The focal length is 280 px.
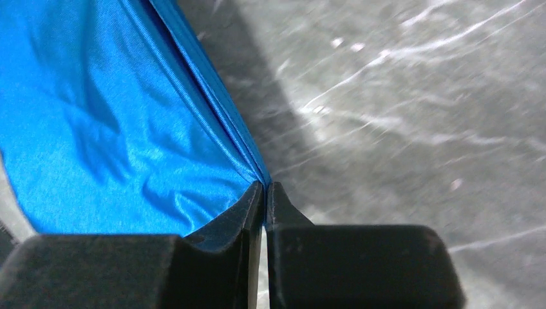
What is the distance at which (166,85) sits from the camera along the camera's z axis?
0.173 m

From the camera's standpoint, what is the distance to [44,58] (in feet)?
0.701

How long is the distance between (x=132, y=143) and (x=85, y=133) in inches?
1.99

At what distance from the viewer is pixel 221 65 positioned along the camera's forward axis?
0.169 metres

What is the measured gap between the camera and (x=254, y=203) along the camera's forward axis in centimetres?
11.1

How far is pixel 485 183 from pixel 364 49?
8.8 cm

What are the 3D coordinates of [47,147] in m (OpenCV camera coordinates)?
(-0.200, -0.005, 0.239)

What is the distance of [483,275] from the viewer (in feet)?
0.474

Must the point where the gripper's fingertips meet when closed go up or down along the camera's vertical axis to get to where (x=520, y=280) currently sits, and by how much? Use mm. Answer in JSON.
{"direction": "down", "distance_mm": 45}

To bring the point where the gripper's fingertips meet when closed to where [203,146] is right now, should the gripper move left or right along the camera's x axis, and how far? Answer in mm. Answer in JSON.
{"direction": "left", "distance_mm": 41}

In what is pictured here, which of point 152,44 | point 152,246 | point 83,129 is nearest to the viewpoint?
point 152,246

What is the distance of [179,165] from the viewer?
0.186m

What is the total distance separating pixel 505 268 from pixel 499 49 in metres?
0.107

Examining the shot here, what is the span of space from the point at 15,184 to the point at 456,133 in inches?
14.69

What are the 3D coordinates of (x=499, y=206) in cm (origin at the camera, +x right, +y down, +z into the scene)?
(10.8, 2.6, 13.4)

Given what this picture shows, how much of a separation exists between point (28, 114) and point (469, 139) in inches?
12.80

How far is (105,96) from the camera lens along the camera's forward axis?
19.7 cm

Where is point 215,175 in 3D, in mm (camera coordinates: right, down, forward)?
(-40, 14, 177)

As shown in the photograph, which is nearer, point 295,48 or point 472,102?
point 472,102

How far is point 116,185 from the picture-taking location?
0.708 ft

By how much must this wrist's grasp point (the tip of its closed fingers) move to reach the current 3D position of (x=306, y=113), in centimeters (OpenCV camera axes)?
(2.2, -4.1, 0.8)

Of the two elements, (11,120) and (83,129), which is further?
(11,120)

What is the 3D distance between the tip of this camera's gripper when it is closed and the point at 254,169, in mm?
12

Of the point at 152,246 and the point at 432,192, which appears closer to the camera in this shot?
the point at 152,246

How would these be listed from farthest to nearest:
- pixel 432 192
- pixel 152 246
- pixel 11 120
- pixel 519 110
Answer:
pixel 11 120, pixel 432 192, pixel 519 110, pixel 152 246

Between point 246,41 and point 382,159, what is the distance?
10.1cm

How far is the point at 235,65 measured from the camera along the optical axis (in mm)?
165
